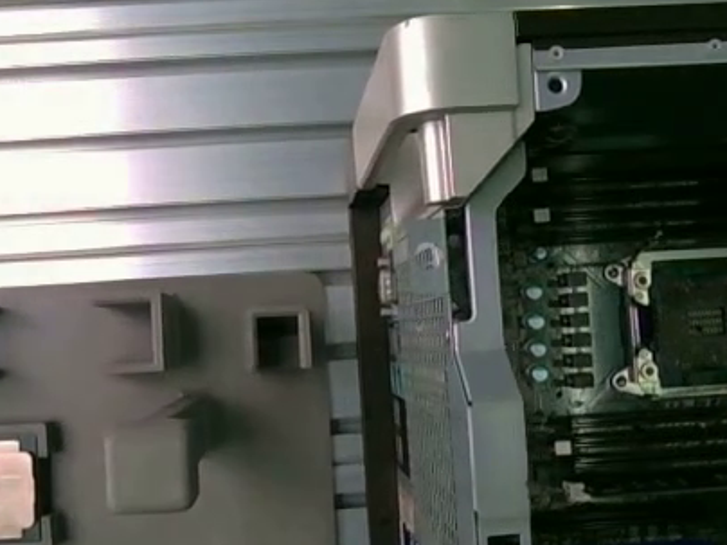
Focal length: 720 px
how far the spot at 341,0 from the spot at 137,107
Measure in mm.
125 mm
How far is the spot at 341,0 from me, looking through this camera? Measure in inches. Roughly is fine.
16 in
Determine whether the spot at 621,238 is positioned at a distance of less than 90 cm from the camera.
yes
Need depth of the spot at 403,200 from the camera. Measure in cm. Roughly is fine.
32 cm
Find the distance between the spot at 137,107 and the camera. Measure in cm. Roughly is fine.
38 cm
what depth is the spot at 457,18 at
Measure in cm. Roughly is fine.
22 cm
